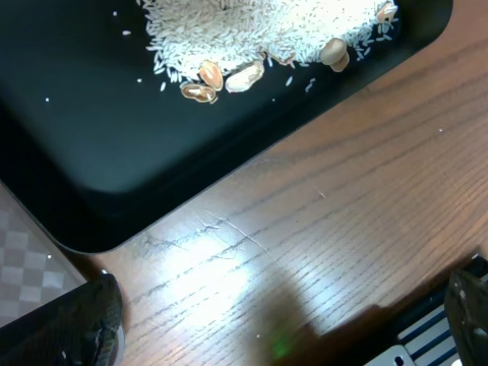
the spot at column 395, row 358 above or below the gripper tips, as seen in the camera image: below
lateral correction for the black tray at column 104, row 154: left
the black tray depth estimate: 21.4 cm
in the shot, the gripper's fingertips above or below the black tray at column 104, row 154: below
